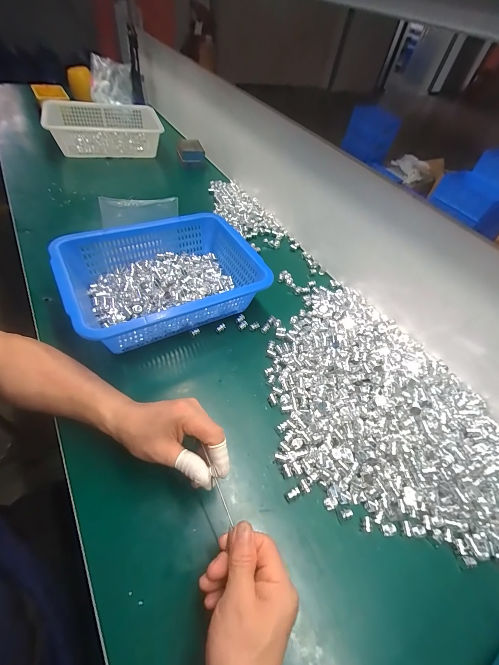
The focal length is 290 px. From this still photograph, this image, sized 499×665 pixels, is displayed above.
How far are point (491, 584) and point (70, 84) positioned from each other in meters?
1.692

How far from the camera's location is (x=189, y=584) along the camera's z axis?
0.976ft

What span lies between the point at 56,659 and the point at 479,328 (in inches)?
27.71

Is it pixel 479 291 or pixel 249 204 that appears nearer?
pixel 479 291

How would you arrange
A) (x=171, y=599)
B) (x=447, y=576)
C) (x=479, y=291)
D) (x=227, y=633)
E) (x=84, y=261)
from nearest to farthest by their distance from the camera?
(x=227, y=633) < (x=171, y=599) < (x=447, y=576) < (x=479, y=291) < (x=84, y=261)

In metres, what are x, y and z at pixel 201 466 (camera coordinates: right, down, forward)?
(-0.049, 0.137, 0.295)

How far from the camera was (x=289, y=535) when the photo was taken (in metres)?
0.341

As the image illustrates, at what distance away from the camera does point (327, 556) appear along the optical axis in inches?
13.12

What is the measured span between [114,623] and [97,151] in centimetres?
104.3

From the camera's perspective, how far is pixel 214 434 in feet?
0.976

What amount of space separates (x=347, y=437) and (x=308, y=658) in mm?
216

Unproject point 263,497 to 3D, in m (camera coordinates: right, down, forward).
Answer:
(0.017, 0.205, 0.360)

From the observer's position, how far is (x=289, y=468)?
14.67 inches

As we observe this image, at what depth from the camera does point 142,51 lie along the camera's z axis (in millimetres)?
993

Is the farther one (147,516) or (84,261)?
(84,261)

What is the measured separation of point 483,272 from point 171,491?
1.709 feet

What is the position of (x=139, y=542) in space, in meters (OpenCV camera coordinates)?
(-0.117, 0.224, 0.309)

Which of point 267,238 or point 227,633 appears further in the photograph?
point 267,238

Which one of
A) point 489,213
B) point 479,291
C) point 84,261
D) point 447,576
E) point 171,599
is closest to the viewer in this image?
point 171,599

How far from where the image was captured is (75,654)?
13.44 inches

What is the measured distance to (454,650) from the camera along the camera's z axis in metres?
0.295

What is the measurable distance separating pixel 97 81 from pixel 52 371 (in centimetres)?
116.3

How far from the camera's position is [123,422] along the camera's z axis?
12.46 inches
